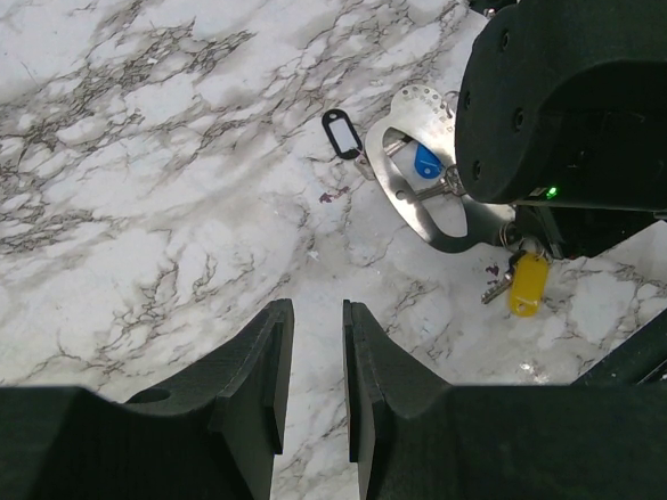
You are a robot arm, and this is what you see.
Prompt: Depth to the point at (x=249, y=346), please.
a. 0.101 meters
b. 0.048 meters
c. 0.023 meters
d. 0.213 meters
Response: a

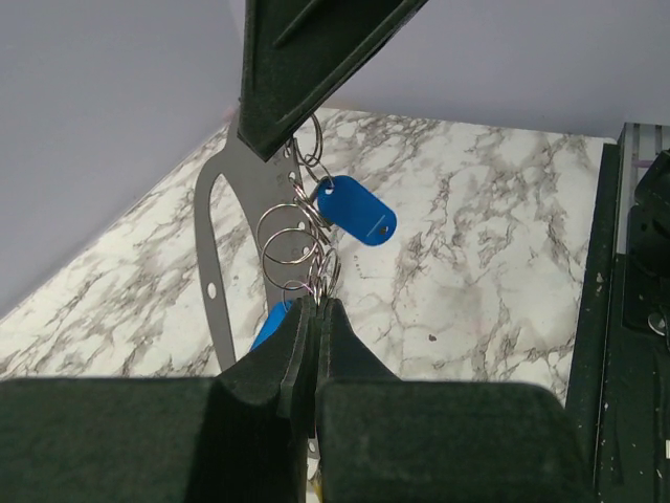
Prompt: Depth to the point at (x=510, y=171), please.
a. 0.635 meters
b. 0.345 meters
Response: a

